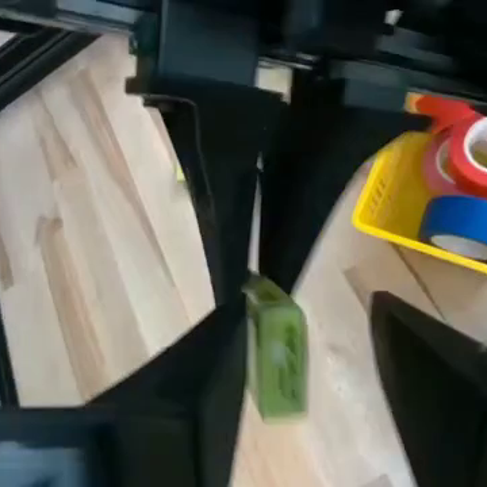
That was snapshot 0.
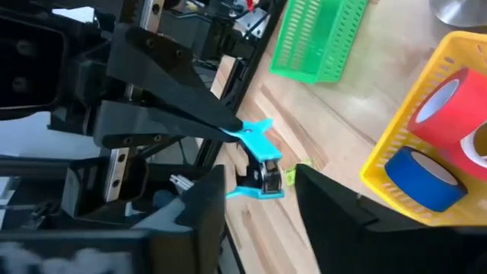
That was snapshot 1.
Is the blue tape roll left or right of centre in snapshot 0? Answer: right
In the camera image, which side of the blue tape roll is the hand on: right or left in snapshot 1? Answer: left
